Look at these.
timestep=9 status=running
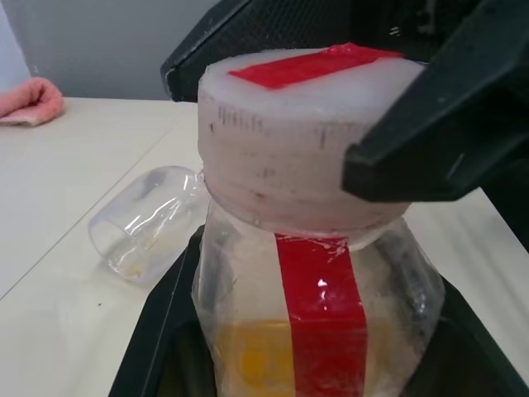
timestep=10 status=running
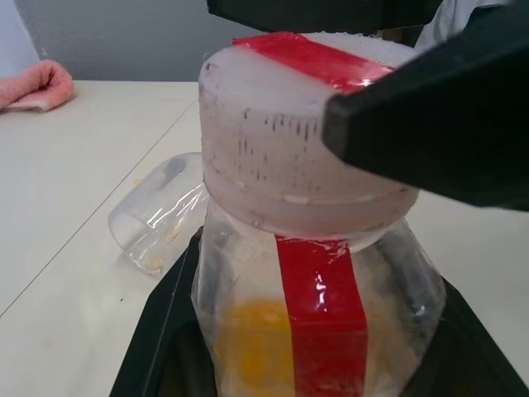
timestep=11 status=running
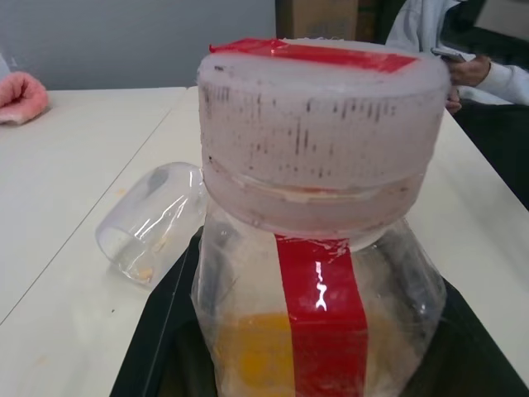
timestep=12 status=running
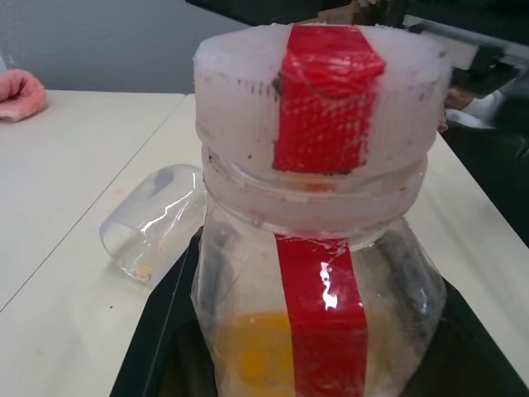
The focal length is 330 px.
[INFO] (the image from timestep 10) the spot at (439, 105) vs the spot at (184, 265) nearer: The spot at (439, 105)
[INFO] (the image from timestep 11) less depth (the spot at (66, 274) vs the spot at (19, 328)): The spot at (19, 328)
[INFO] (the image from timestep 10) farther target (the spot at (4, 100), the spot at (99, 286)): The spot at (4, 100)
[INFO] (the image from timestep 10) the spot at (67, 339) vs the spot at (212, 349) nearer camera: The spot at (212, 349)
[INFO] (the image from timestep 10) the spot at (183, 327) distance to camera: 6 centimeters
